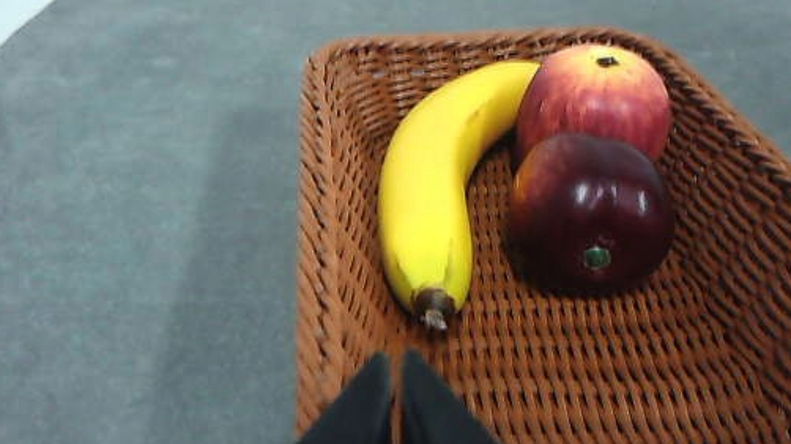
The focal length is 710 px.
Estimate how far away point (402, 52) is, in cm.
39.3
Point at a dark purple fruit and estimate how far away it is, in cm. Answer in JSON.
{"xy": [593, 219], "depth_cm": 27.2}
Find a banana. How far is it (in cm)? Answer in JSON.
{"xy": [441, 137], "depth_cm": 32.7}
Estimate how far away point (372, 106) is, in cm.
39.2
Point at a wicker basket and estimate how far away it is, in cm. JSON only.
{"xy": [711, 397], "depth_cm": 25.6}
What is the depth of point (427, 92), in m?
0.40
